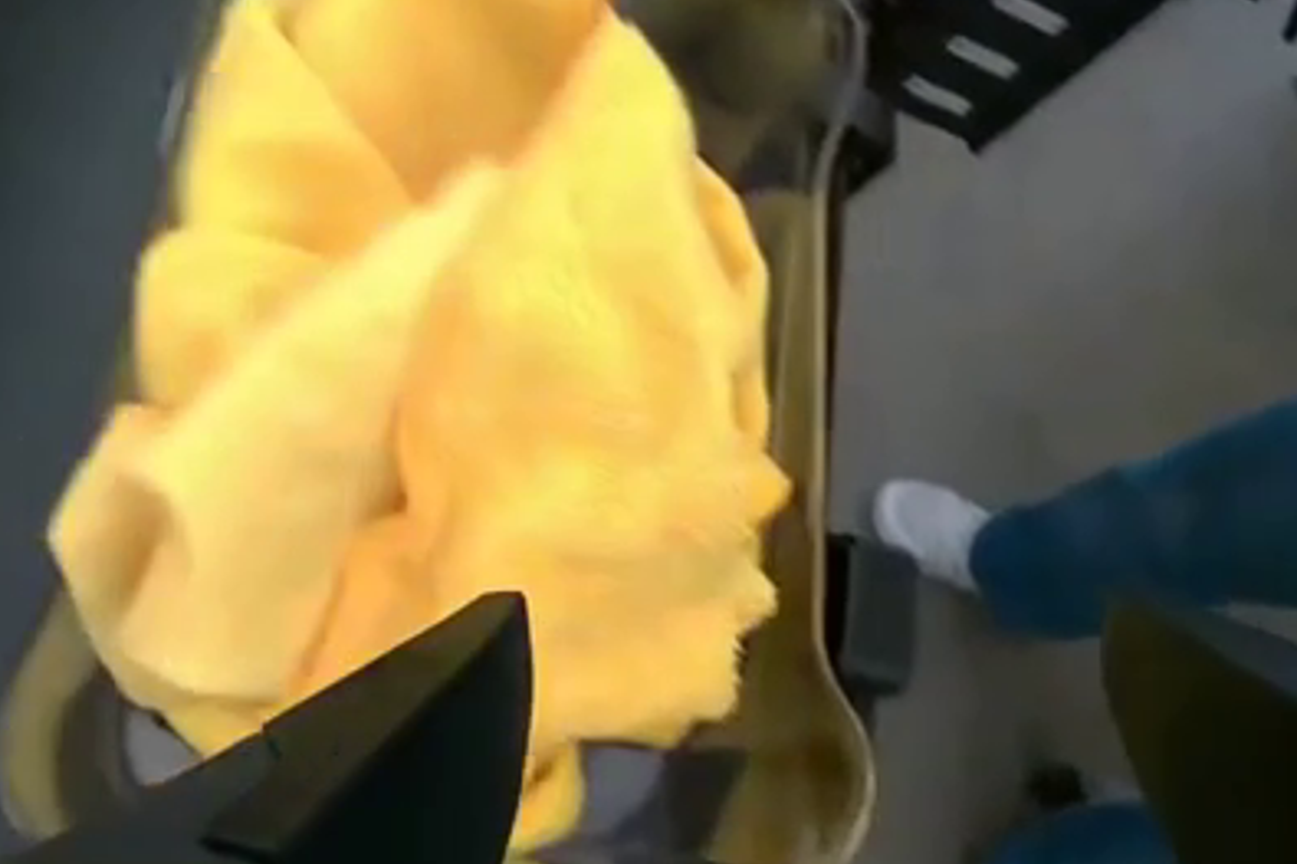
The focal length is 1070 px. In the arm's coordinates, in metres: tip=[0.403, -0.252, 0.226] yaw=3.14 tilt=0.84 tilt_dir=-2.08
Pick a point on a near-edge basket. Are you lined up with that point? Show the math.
Near-edge basket: at (802, 356)
Where the gripper would land, going straight down: (371, 788)
Offset right in the image ≈ 0.105 m
Offset up in the image ≈ 0.128 m
Image right, in the arm's axes = (cos(yaw), sin(yaw)) = (cos(3.14), sin(3.14)) = (-1.000, 0.002)
Image up, in the arm's axes = (-sin(yaw), cos(yaw)) = (-0.002, -1.000)
Move = offset right · image right + offset up · image up = 0.105 · (-1.000, 0.002) + 0.128 · (-0.002, -1.000) = (-0.105, -0.128) m
Goal = tip + move = (0.403, -0.252) + (-0.105, -0.128) = (0.298, -0.380) m
Length of the move = √((-0.105)² + (-0.128)²) = 0.166 m
Lined up (within 0.02 m)? 0.166 ≥ 0.02, so no
